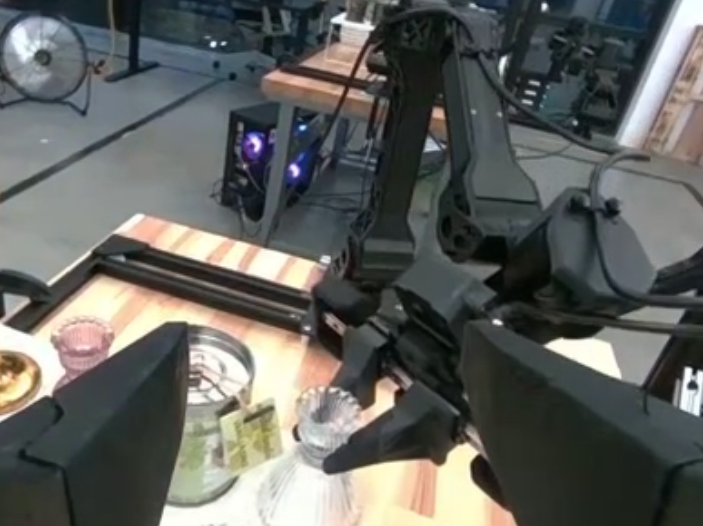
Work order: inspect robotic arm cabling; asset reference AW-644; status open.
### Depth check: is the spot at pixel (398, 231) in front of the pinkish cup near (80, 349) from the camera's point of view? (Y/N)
N

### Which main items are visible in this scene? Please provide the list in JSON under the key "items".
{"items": ["black robotic arm", "black gripper fingers", "table", "clear ridged vessel", "pink cup", "cylindrical container with a tag", "fan", "computer tower with purple lights", "second table", "cables"]}

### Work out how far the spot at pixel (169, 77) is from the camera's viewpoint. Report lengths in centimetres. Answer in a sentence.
The camera is 498.8 centimetres from the spot at pixel (169, 77).

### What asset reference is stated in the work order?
AW-644

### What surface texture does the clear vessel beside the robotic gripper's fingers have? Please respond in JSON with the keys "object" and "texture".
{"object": "clear vessel", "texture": "ridged"}

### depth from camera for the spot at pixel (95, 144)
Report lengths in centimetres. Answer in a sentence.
I'd say 355.9 centimetres.

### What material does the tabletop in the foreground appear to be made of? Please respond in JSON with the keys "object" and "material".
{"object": "tabletop", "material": "wood"}

